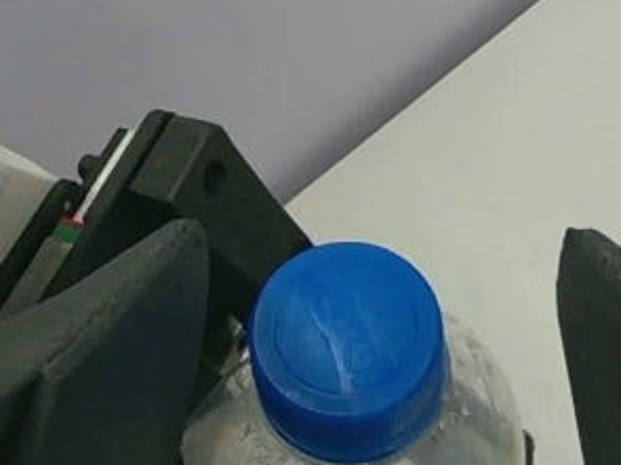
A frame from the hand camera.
[INFO] range to the surface at [542, 327]: 63.6 cm
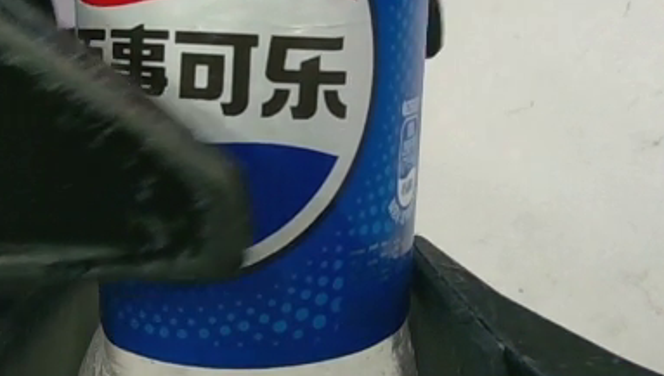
[INFO] range to the surface at [345, 328]: 10.6 cm
